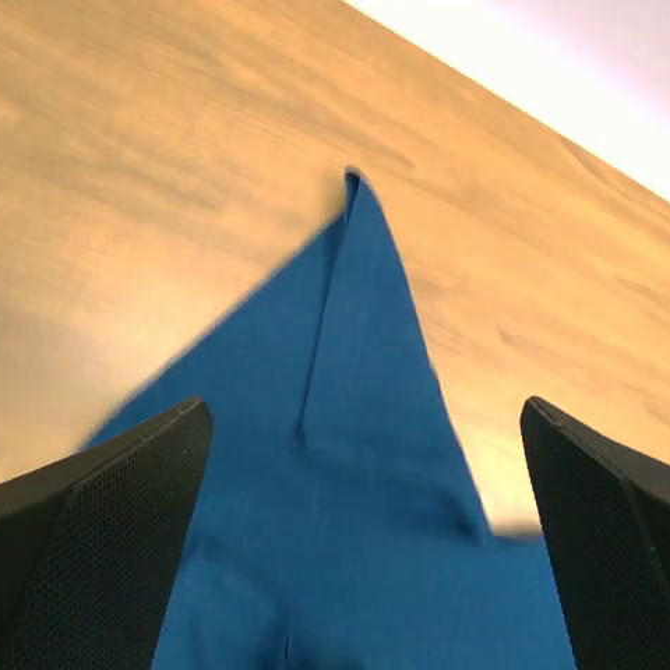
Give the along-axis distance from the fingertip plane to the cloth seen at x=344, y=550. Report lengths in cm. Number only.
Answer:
2.2
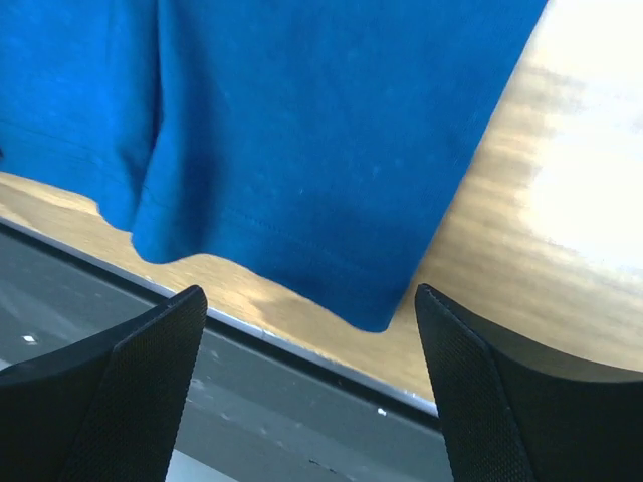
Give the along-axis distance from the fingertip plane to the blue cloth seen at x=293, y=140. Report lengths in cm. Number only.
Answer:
4.2
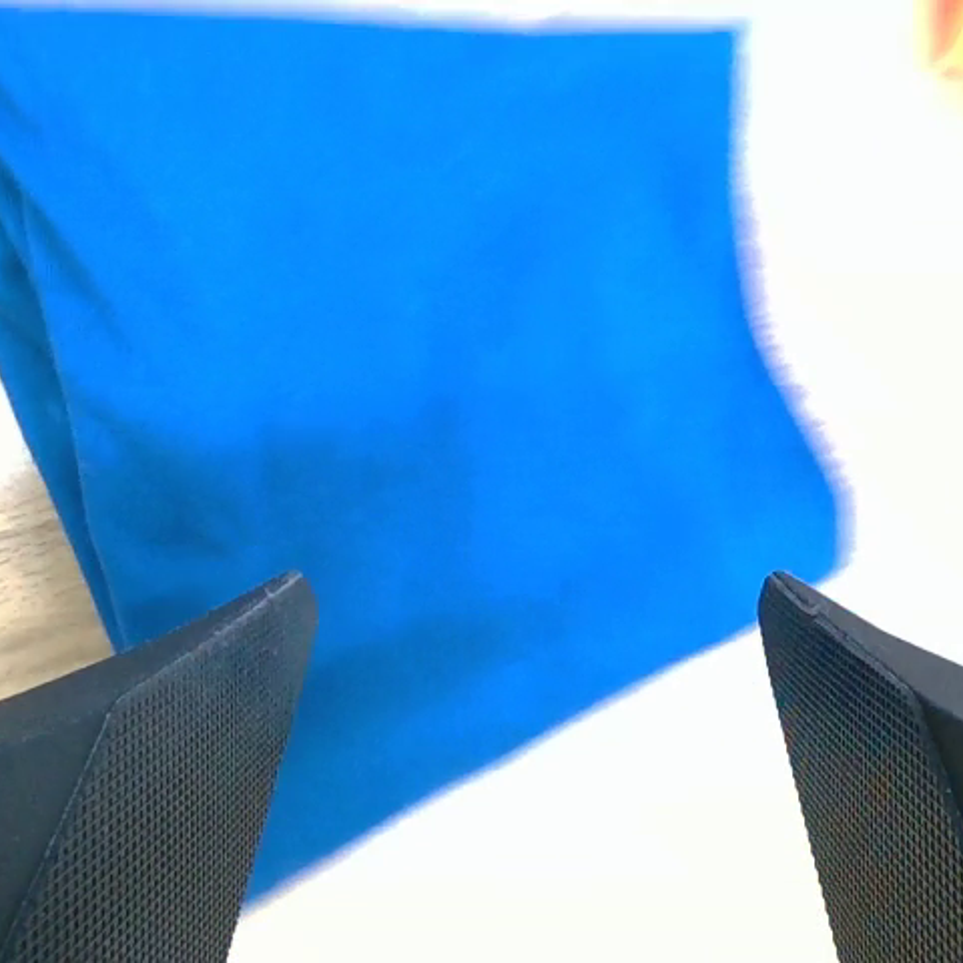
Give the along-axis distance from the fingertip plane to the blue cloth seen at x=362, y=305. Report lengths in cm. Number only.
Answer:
10.2
